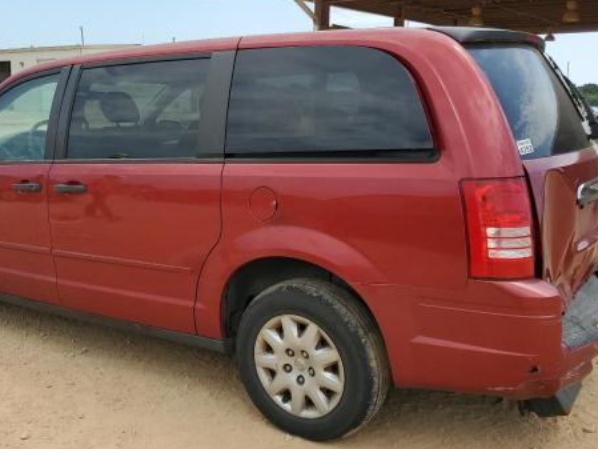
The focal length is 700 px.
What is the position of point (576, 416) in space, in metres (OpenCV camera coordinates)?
(1.29, 0.90, 3.33)

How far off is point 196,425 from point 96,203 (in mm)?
1220

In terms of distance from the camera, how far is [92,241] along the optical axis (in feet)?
11.8

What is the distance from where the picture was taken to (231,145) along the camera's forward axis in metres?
3.15

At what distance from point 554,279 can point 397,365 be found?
688 mm

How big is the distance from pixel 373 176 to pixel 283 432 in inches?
48.7

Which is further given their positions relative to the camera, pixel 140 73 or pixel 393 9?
pixel 393 9

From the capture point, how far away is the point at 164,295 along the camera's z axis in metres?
3.39

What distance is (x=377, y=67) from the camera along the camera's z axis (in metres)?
2.87

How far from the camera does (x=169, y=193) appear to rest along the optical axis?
3.27m

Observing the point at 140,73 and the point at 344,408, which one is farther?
the point at 140,73

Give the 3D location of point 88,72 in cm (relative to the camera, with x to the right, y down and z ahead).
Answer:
(-115, -83, 378)

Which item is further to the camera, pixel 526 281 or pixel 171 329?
pixel 171 329

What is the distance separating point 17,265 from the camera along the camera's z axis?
401cm

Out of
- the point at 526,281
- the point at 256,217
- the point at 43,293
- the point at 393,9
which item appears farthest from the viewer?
the point at 393,9

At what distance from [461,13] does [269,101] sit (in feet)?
63.3

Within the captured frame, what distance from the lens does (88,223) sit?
11.8 feet

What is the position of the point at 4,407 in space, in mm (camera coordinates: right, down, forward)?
(-1428, 885, 3356)

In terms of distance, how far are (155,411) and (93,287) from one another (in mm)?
758

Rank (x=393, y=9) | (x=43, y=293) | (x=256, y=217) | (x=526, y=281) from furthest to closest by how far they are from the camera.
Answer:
(x=393, y=9)
(x=43, y=293)
(x=256, y=217)
(x=526, y=281)

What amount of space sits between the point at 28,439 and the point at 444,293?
191 cm

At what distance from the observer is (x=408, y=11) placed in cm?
1930

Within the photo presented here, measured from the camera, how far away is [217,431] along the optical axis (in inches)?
124
